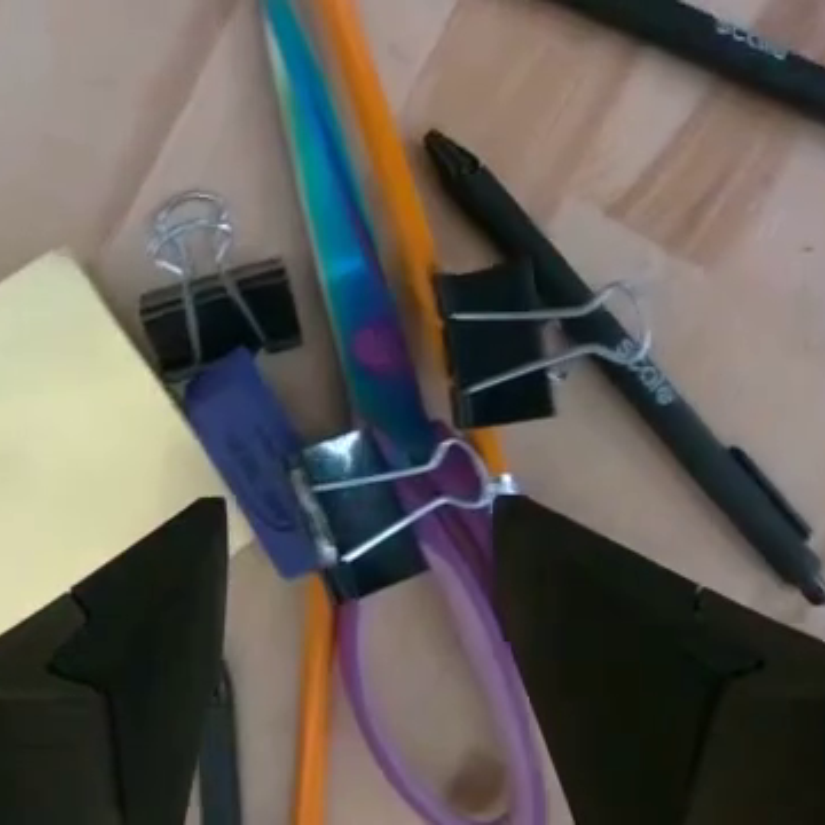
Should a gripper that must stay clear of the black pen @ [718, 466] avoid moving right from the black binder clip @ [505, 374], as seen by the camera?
yes
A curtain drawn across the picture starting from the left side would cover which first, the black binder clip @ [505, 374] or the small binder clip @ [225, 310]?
the small binder clip
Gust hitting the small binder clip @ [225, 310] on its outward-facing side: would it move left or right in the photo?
right
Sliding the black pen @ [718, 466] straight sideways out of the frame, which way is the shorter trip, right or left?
right
